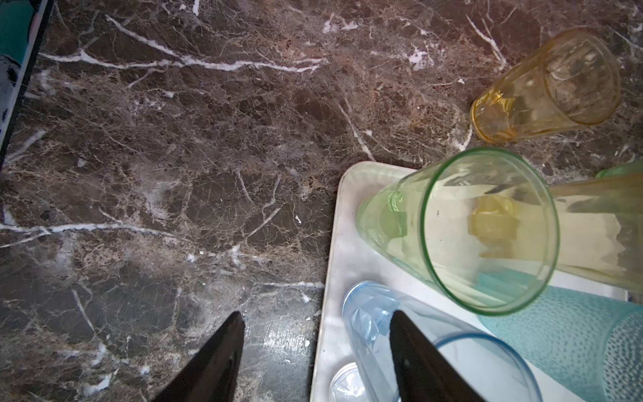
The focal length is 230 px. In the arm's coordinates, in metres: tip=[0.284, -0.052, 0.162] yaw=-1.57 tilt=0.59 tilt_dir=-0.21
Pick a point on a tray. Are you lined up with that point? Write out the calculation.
Tray: at (356, 264)
Going straight down, the gripper lands at: (292, 261)
Gap right in the image ≈ 0.070 m
Gap up in the image ≈ -0.004 m
Image right, in the arm's axes = (cos(yaw), sin(yaw)) = (cos(-1.57), sin(-1.57)) = (0.001, -1.000)
Image up, in the arm's axes = (-sin(yaw), cos(yaw)) = (1.000, 0.001)
Move = gap right × image right + gap up × image up = 0.070 × (0.001, -1.000) + (-0.004) × (1.000, 0.001) = (-0.004, -0.070) m
Goal = tip + move = (0.284, -0.052) + (-0.004, -0.070) = (0.280, -0.122) m
Length of the move = √((-0.004)² + (-0.070)²) = 0.070 m
Lined up (within 0.02 m)? 0.070 ≥ 0.02, so no
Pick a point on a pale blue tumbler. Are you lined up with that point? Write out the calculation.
Pale blue tumbler: at (577, 332)
Going straight down, the gripper lands at: (292, 261)
Gap right in the image ≈ 0.206 m
Gap up in the image ≈ -0.038 m
Image right, in the arm's axes = (cos(yaw), sin(yaw)) = (cos(-1.57), sin(-1.57)) = (0.001, -1.000)
Image up, in the arm's axes = (-sin(yaw), cos(yaw)) = (1.000, 0.001)
Move = gap right × image right + gap up × image up = 0.206 × (0.001, -1.000) + (-0.038) × (1.000, 0.001) = (-0.038, -0.206) m
Goal = tip + move = (0.284, -0.052) + (-0.038, -0.206) = (0.246, -0.258) m
Length of the move = √((-0.038)² + (-0.206)²) = 0.209 m
Lined up (within 0.02 m)? 0.209 ≥ 0.02, so no
